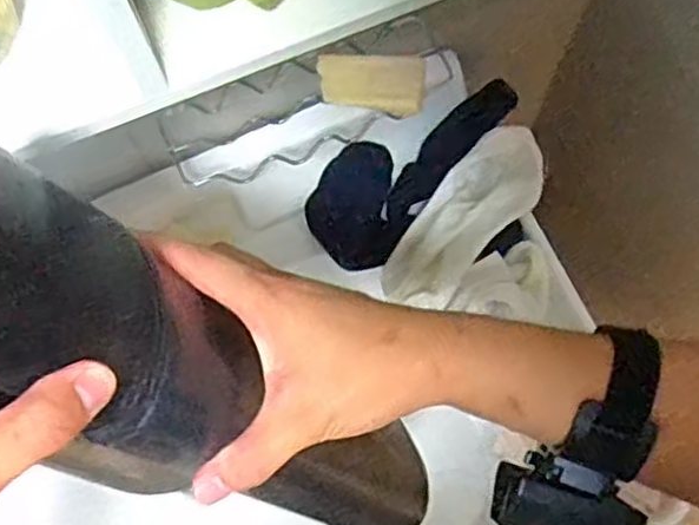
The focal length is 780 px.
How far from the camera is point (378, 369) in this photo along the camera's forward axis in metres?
0.362

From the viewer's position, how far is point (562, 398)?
35.9 centimetres

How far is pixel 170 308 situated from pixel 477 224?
37.7 cm

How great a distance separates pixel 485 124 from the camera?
28.86 inches

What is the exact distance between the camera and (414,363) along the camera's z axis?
1.193 feet

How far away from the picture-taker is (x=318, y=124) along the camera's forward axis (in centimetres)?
73.9

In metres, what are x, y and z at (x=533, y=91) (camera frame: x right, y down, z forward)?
(0.197, -0.183, 0.835)

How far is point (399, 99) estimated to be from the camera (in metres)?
0.638

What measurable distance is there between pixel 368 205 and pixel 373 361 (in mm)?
415

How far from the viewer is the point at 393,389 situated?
1.185 ft

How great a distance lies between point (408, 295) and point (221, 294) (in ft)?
1.153

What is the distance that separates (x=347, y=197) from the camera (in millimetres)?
758

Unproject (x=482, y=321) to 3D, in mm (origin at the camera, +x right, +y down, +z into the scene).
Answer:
(65, 29, 383)

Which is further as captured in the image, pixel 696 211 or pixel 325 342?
pixel 696 211

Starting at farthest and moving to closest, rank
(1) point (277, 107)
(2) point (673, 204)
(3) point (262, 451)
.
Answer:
(2) point (673, 204)
(1) point (277, 107)
(3) point (262, 451)

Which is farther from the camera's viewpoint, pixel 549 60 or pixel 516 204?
pixel 549 60

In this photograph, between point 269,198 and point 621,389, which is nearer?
point 621,389

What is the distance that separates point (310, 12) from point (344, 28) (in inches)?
0.82

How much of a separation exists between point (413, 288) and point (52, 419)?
1.513ft

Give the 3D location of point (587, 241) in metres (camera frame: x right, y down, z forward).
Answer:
(0.260, -0.023, 0.853)

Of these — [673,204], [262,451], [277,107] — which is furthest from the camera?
[673,204]

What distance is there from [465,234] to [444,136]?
0.373ft

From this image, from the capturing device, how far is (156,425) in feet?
1.149
